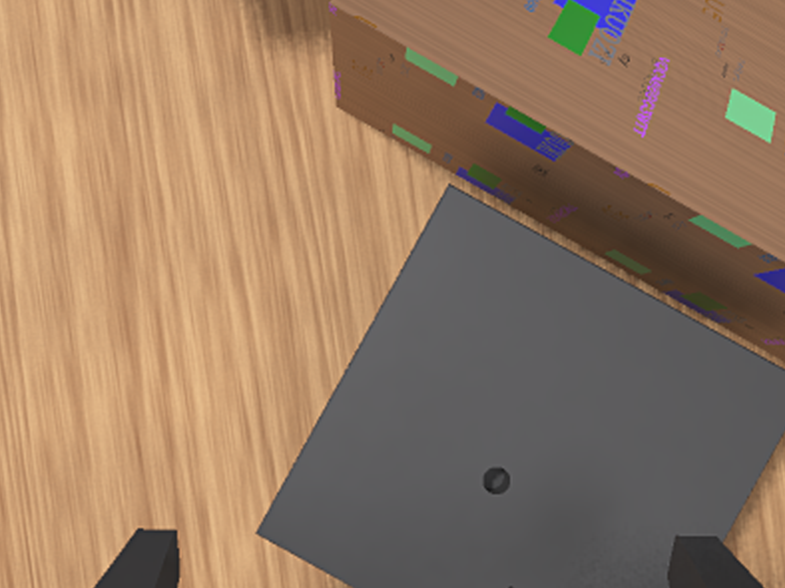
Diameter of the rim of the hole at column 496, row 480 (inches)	0.2 inches
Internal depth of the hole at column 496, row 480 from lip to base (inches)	0.3 inches
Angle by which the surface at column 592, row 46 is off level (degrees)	41°
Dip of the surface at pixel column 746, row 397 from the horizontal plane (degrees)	0°
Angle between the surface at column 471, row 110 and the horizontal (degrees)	90°
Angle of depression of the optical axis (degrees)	86°
